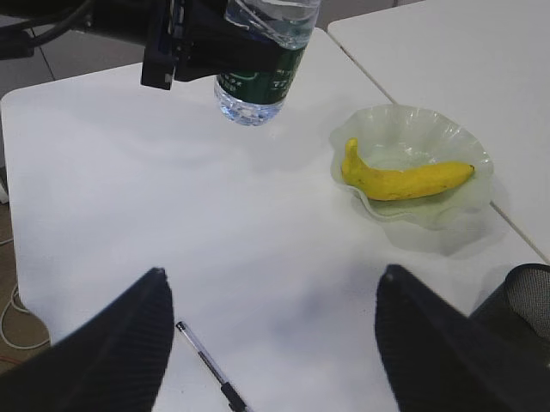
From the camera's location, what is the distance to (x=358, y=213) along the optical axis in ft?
1.900

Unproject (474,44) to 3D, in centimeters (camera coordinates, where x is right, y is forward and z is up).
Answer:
(40.0, 85.8, 29.3)

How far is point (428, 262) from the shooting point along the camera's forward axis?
0.533 metres

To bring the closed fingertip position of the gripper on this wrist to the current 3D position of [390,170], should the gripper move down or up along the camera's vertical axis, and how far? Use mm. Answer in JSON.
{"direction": "up", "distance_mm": 54}

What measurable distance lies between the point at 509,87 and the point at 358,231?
1.470 ft

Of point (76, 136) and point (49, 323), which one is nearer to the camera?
point (49, 323)

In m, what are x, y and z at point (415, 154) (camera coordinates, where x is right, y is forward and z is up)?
(0.212, 0.646, 0.054)

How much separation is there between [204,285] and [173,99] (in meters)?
0.360

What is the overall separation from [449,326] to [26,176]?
0.659 metres

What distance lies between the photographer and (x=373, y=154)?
0.646m

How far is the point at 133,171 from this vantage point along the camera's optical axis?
62.0 centimetres

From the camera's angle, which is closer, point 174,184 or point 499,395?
point 499,395

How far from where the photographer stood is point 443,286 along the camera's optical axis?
1.681 ft

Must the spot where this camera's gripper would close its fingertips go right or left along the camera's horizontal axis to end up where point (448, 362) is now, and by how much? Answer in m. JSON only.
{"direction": "right", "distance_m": 0.032}

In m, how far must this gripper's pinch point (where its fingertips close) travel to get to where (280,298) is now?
0.388

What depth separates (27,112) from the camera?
700 millimetres

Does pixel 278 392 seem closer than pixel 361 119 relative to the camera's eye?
Yes

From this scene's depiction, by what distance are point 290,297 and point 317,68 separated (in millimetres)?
467

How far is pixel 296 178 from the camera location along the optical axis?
24.29 inches

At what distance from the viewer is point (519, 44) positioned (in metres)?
0.864

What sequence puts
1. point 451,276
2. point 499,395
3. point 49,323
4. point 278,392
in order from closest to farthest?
point 499,395, point 278,392, point 49,323, point 451,276

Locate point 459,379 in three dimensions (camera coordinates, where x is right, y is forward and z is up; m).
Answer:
(0.031, 0.072, -0.032)

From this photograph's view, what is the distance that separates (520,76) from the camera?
791 mm

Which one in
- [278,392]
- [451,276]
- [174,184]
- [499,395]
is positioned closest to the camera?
[499,395]

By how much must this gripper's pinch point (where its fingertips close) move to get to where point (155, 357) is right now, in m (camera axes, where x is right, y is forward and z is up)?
(-0.028, -0.018, -0.015)

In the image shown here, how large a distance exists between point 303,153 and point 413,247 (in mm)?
215
